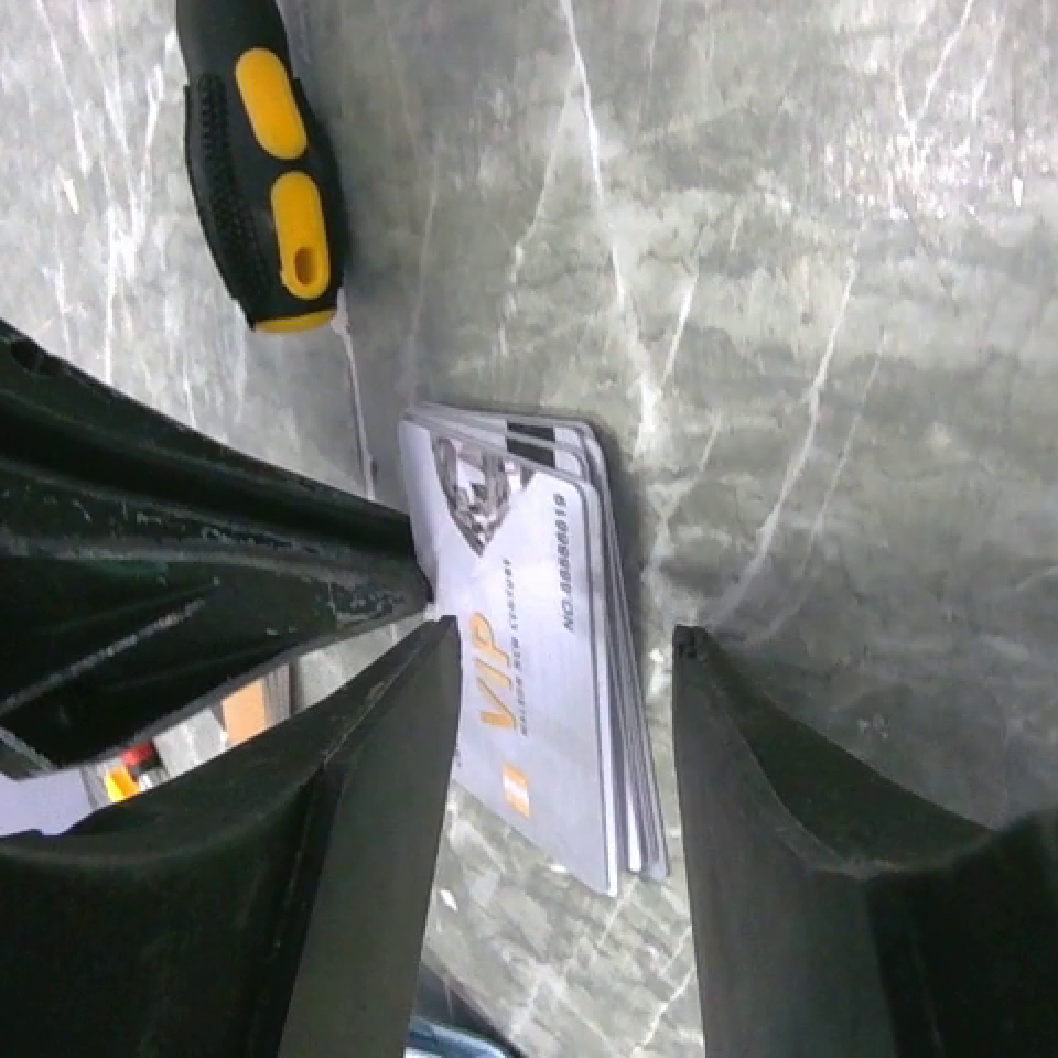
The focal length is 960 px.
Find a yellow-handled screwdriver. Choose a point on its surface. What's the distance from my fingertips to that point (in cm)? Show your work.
Where the fingertips would meet: pixel (562, 645), depth ≈ 14.9 cm
Yellow-handled screwdriver: pixel (261, 159), depth ≈ 17.2 cm
Ahead = object depth − fingertip depth = 17.2 − 14.9 = 2.3 cm
Right of the fingertips ≈ -5.5 cm
Down from the fingertips ≈ -8.4 cm
Straight-line distance = √(ahead² + right² + down²) = √(2.3² + (-5.5)² + (-8.4)²) = 10.3 cm
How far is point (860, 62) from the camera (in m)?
0.102
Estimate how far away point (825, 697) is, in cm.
13.5
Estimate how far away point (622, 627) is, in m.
0.160
